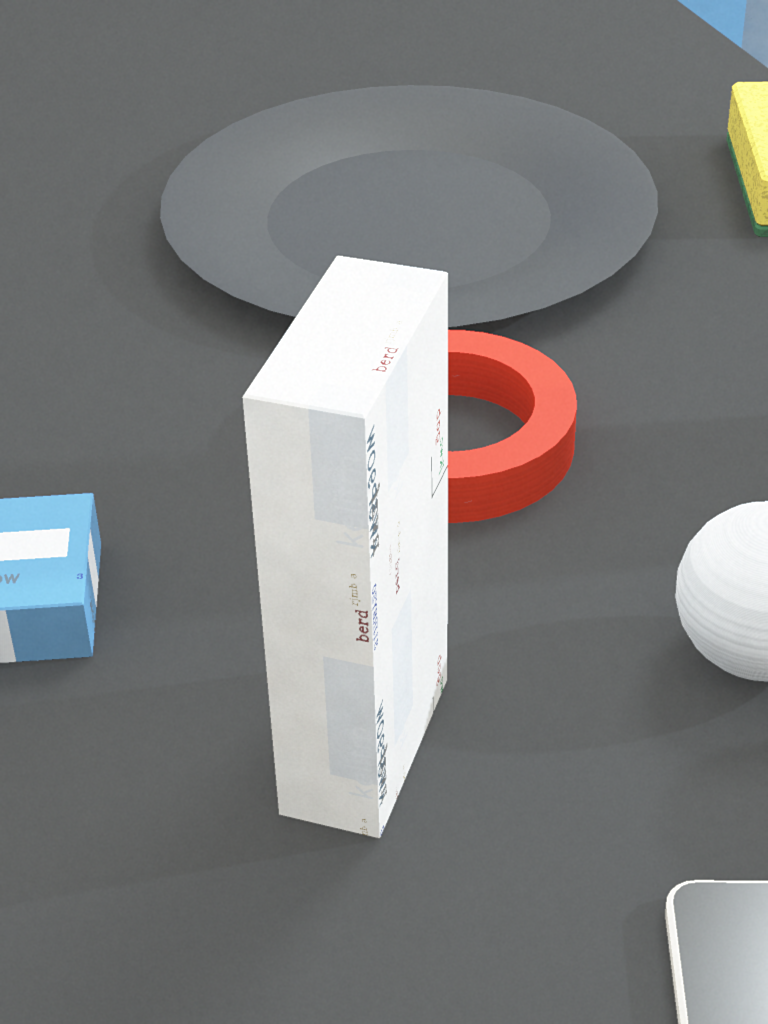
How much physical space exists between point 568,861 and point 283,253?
1.373 feet

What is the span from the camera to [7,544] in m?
0.699

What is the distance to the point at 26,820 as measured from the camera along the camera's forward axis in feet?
2.049

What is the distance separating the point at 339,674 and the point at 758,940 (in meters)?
0.159

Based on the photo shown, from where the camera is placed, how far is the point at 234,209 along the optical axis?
0.944 meters

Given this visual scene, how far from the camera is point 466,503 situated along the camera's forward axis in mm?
743

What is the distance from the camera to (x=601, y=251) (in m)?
0.893

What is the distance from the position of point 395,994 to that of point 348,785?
0.073 metres

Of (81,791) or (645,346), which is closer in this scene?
(81,791)

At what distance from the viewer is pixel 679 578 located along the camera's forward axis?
0.658 metres

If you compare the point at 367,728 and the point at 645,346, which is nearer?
the point at 367,728

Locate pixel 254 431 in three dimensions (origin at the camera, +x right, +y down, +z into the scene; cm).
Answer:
(-3.8, -2.4, 51.8)

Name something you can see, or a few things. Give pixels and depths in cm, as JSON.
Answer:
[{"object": "box", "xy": [353, 537], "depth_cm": 53.1}]

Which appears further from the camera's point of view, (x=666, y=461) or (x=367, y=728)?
(x=666, y=461)

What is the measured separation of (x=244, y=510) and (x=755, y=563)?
0.231 m

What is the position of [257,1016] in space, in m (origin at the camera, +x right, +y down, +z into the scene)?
(-0.040, 0.159, 0.559)

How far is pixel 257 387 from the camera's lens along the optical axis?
1.684 ft

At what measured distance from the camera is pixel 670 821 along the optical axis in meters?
0.618
